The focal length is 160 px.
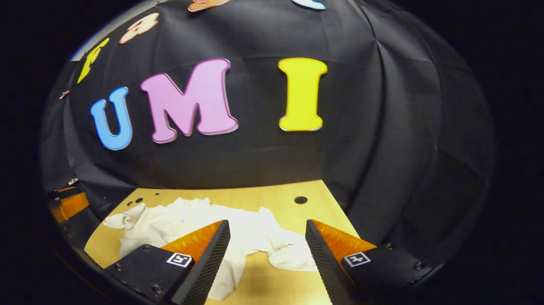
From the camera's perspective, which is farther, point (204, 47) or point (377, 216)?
point (377, 216)

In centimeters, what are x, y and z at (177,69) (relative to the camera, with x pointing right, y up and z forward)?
(-32.4, 33.3, 38.6)

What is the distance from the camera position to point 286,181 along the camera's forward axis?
2.292 ft

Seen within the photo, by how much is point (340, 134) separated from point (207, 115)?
529mm

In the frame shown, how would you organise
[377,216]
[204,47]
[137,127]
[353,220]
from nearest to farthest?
[204,47] < [137,127] < [377,216] < [353,220]

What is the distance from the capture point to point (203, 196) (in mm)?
622

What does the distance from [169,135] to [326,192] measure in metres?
0.678

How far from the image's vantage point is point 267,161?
2.068 ft

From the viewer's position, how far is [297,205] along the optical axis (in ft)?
1.765

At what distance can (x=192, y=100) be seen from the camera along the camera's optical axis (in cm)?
45.4

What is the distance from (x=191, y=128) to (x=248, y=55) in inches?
14.12

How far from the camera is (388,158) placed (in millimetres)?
466

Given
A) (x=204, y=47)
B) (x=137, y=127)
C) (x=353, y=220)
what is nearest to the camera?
(x=204, y=47)

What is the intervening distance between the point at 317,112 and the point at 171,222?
710 millimetres

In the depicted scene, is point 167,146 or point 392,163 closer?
point 392,163

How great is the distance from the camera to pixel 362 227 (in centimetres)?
55.8

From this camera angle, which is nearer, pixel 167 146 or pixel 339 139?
pixel 167 146

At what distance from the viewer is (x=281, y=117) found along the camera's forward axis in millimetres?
539

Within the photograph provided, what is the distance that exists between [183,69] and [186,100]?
13.4 centimetres

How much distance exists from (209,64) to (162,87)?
198 mm

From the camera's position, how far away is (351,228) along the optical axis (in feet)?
1.226

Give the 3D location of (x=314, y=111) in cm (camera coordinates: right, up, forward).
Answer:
(15.8, 17.2, 53.8)

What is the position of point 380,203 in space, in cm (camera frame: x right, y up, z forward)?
(45.6, -23.4, 49.2)
